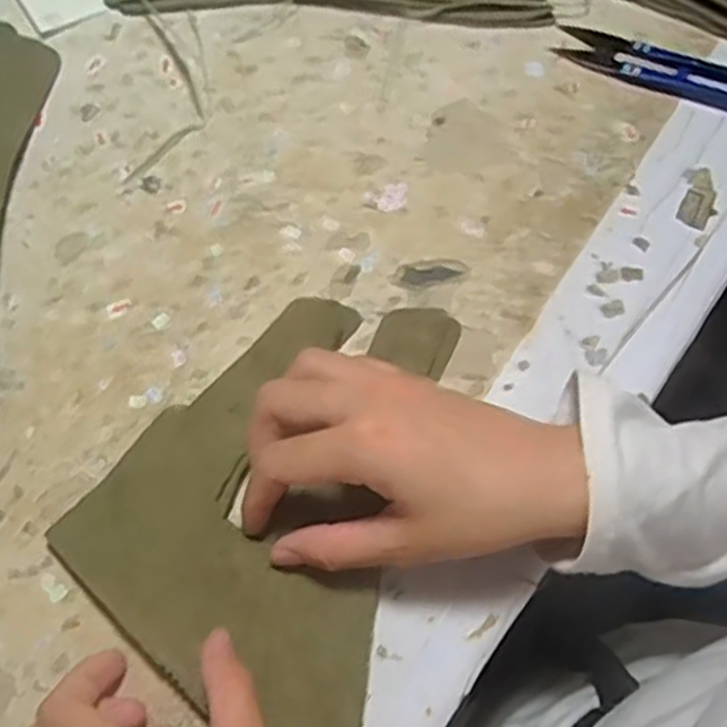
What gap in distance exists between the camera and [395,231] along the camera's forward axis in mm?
399

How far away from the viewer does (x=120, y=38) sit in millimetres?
438

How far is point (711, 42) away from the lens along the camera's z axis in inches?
17.21

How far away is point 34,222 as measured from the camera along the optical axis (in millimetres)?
398

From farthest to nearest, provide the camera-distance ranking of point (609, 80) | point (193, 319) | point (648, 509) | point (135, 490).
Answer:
point (609, 80)
point (193, 319)
point (135, 490)
point (648, 509)

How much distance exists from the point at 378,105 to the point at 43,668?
0.300 metres

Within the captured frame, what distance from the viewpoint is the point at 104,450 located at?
0.356 metres

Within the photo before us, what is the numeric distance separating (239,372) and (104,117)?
0.152 meters

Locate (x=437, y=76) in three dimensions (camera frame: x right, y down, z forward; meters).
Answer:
(0.037, -0.141, 0.431)

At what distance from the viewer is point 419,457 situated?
0.290 metres

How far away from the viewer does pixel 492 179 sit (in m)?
0.409

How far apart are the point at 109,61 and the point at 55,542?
0.799ft

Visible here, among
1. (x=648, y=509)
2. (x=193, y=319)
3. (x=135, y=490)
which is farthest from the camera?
(x=193, y=319)

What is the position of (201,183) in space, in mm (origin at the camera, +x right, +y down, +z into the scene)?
(-77, -84, 407)

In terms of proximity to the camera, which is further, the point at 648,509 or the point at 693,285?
the point at 693,285

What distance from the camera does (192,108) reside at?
0.422 meters

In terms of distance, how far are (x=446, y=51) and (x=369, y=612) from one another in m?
0.281

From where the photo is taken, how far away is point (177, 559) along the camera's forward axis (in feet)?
1.082

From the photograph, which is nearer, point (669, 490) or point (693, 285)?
point (669, 490)

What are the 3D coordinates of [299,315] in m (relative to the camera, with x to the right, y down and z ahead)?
(-0.029, -0.020, 0.377)

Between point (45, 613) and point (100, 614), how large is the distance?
2.2cm

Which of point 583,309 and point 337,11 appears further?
point 337,11

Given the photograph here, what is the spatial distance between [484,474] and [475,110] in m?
0.207
